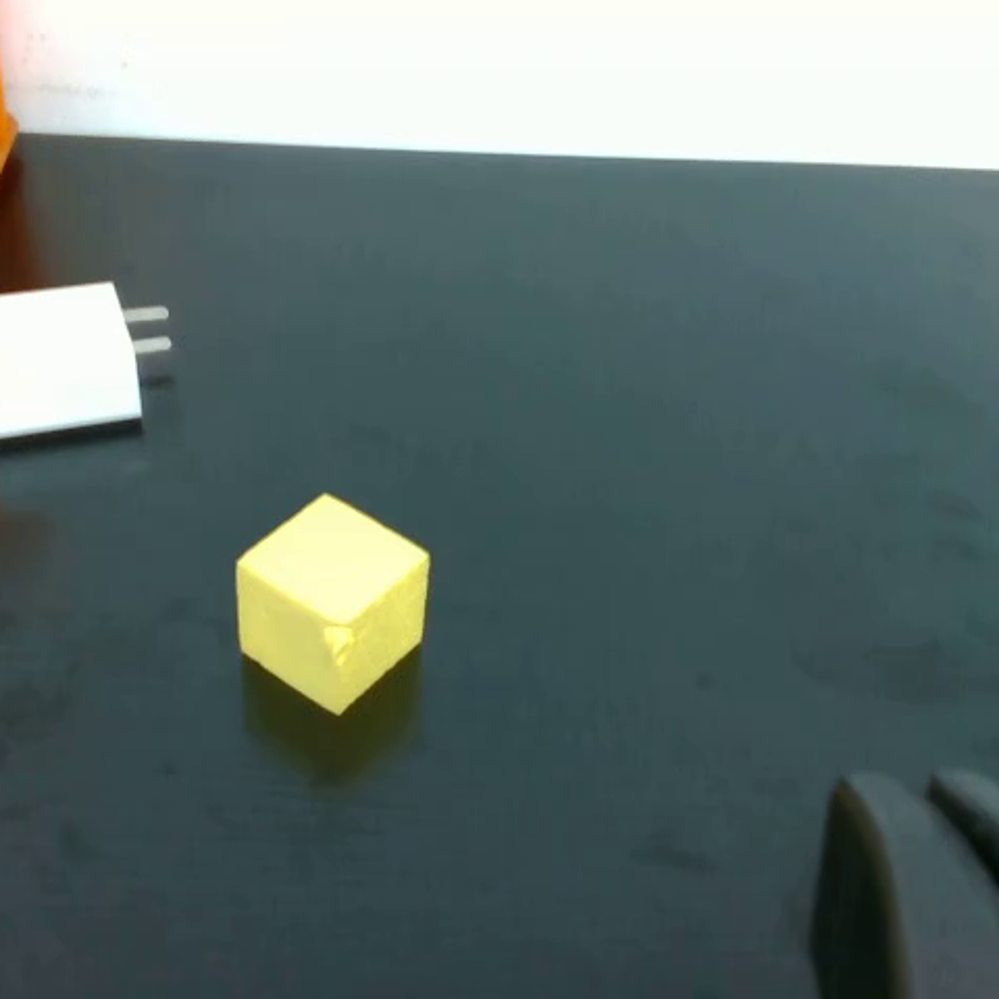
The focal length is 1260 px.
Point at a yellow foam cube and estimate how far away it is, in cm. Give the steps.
Pixel: (334, 602)
Endpoints: (278, 677), (381, 526)
Size in the image = sqrt((381 - 278)^2 + (677 - 526)^2) = 183 px
True size: about 5.0 cm
Distance = focal length * true size / size in the image = 1260 * 5.0 / 183 = 34.4 cm
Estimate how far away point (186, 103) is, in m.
0.57
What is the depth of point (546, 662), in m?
0.36
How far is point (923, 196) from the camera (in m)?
0.60
